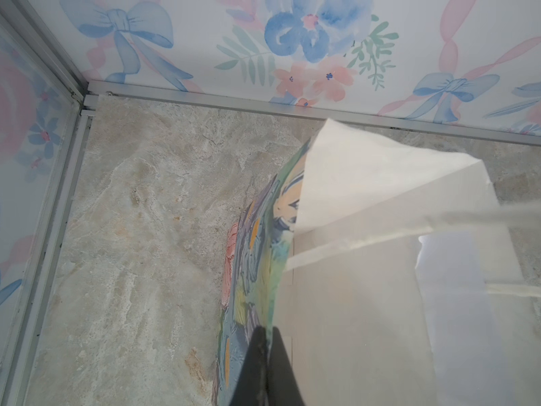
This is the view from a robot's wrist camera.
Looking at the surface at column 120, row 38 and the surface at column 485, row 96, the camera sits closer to the surface at column 120, row 38.
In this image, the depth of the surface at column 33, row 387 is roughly 10.8 inches.
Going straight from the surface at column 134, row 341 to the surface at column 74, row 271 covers 4.9 inches.
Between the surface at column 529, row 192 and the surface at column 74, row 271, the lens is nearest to the surface at column 74, row 271.
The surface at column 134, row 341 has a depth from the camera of 12.0 inches.
